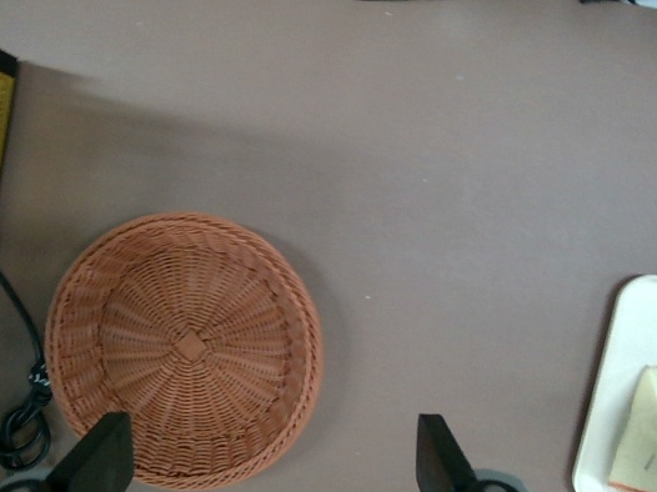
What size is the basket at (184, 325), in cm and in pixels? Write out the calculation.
Actual span ~ 29.0 cm
Edges: (46, 351), (321, 351)
Apparent span = 321 - 46 = 275 px
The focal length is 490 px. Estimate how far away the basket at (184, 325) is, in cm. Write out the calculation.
Depth = focal length * actual span / apparent span = 490 * 29.0 / 275 = 51.7 cm
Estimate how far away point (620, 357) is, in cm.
52.4
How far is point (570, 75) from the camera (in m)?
0.507
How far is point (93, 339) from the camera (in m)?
0.541
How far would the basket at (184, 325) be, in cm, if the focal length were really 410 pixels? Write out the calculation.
Depth = focal length * actual span / apparent span = 410 * 29.0 / 275 = 43.2 cm
